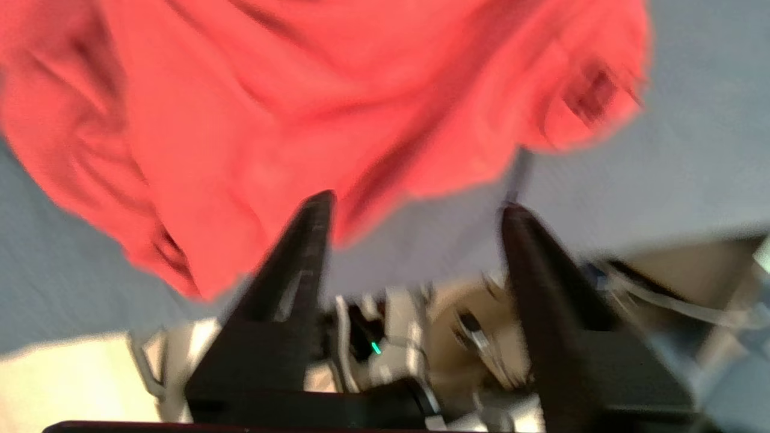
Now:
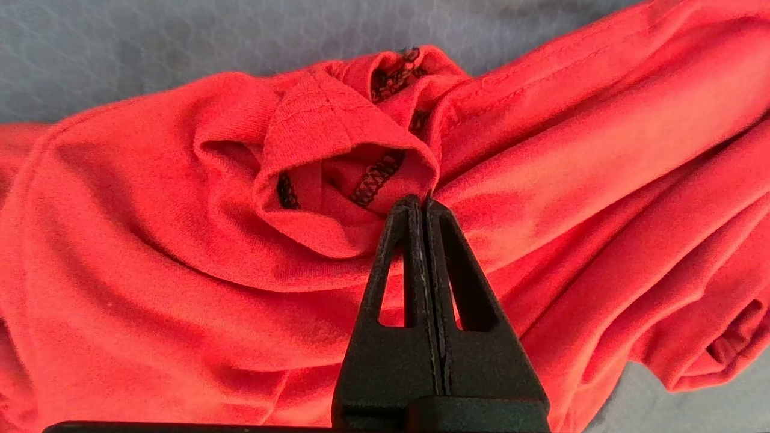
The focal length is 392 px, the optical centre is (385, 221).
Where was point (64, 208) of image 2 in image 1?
out of view
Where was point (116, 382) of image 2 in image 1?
[169, 109]
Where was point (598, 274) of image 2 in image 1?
[495, 59]
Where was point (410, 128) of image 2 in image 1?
out of view
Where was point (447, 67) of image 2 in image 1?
out of view
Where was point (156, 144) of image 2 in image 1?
out of view
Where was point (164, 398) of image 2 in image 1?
[202, 127]
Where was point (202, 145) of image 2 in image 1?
out of view
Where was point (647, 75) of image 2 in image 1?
out of view
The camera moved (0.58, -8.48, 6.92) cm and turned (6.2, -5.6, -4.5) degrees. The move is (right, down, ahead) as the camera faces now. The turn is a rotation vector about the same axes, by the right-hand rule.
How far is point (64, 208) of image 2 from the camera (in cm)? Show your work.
In image 1: out of view, so can't triangulate
Estimated depth ~ 10.2 cm
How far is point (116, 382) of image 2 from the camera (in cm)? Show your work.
In image 1: (169, 109)
Lens distortion: small
Corrected for the turn = (169, 109) rotated by (-6.2, 5.6, 4.5) degrees = (228, 144)
Disparity in y = 144 - 382 = -238 px
Pixels from centre = 144 - 221 = -77 px
Depth = (focal length * move down - pixels from centre * move ahead) / disparity = (392 * (-8.48) - (-77) * 6.92) / (-238) = (-3324.16 - (-532.84)) / (-238) = -2791.32 / (-238) = 11.7 cm
